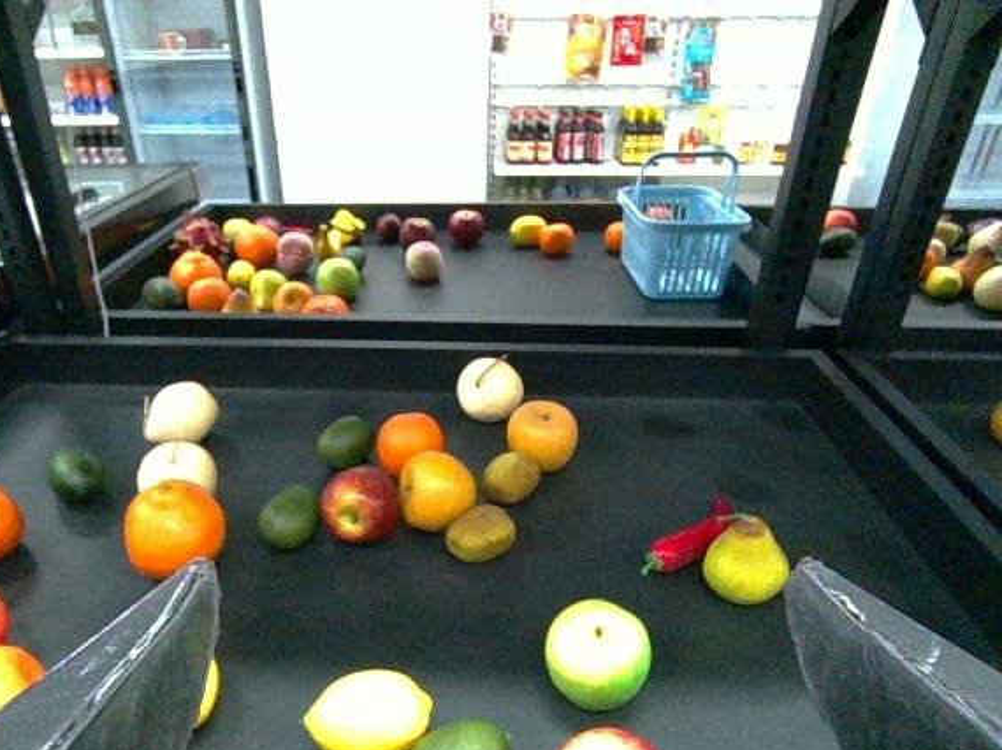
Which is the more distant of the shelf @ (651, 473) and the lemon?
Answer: the shelf
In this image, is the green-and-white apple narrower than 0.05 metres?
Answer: no
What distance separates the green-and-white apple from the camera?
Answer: about 0.54 metres
